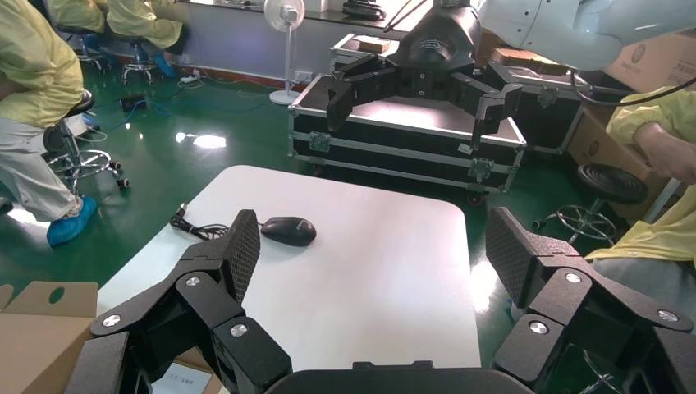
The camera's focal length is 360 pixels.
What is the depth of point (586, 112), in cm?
234.3
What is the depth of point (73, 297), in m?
0.47
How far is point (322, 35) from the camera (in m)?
3.24
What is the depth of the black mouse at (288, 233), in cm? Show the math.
Real span ≈ 5.2 cm
Edges: (287, 244), (290, 217)
Span in the image = sqrt((290 - 287)^2 + (244 - 217)^2) = 27 px
Depth = focal length * real span / span in the image = 360 * 5.2 / 27 = 69.3 cm
